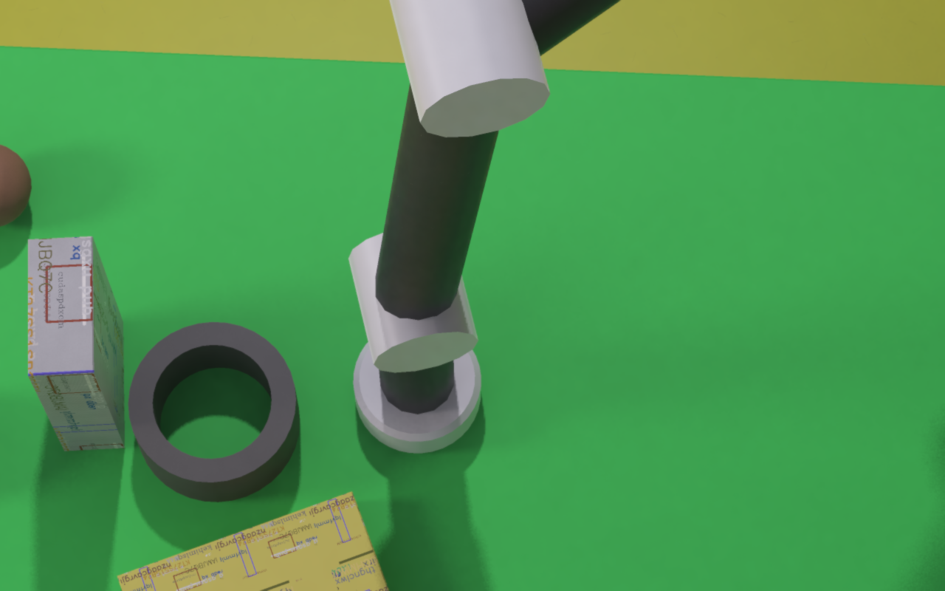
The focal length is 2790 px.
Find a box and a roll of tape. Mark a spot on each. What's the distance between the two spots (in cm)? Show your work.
Box: at (75, 343), depth: about 167.2 cm
Roll of tape: at (192, 359), depth: about 181.1 cm
Gap in the image plane: about 5.7 cm
Depth gap = 181.1 - 167.2 = 13.9 cm
Straight-line distance = sqrt(gap in the image plane^2 + depth gap^2) = sqrt(5.7^2 + 13.9^2) = 15.0 cm
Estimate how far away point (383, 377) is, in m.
1.760
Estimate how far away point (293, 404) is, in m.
1.780
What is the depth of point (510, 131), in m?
1.895
